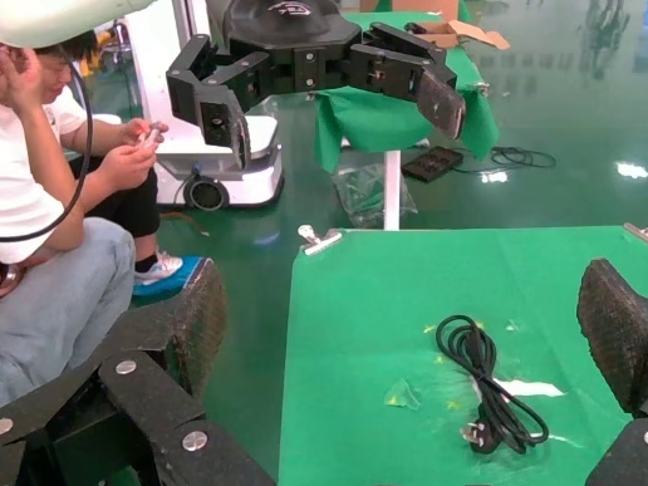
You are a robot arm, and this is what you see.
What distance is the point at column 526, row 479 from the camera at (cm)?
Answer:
About 54 centimetres from the camera.
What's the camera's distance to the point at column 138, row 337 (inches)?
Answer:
4 inches, roughly.
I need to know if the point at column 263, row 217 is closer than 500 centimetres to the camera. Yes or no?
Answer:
yes
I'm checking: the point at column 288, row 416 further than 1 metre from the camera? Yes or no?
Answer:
no
